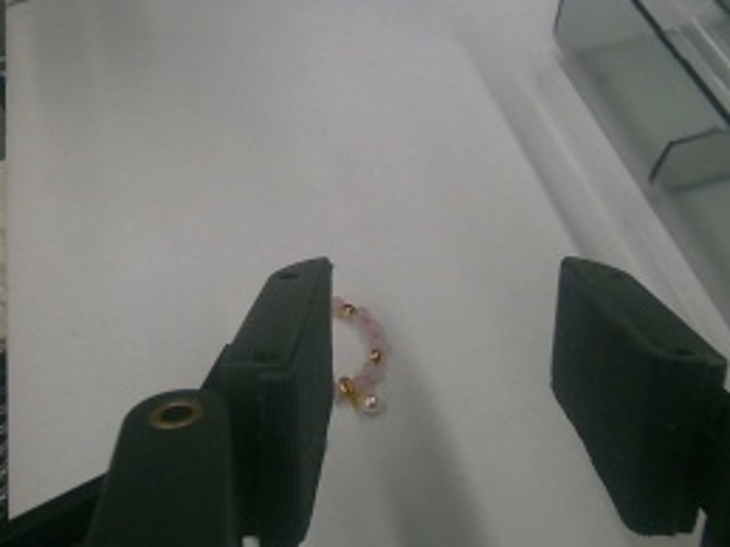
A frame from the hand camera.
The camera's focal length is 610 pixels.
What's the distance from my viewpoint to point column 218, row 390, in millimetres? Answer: Point column 218, row 390 sits about 69 mm away.
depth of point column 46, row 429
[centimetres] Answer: 14.7 cm.
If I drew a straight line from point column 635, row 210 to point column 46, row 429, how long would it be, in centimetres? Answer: That's roughly 16.5 cm.
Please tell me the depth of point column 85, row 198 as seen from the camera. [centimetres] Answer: Approximately 17.9 cm.
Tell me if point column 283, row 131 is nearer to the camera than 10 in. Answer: yes
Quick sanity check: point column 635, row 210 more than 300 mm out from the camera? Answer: no
